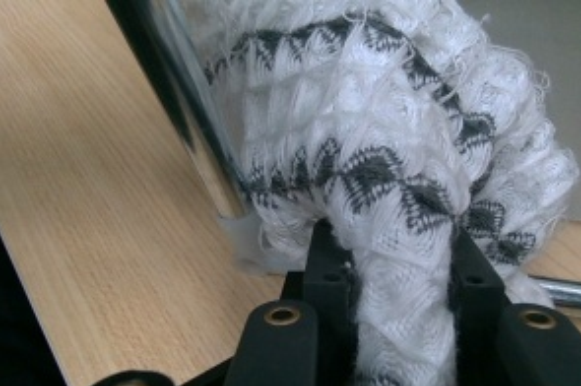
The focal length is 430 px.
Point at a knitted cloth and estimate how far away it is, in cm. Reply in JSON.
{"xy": [387, 127], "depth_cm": 7.9}
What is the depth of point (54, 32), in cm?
20.7
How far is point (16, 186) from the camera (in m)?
0.155
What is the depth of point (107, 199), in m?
0.147
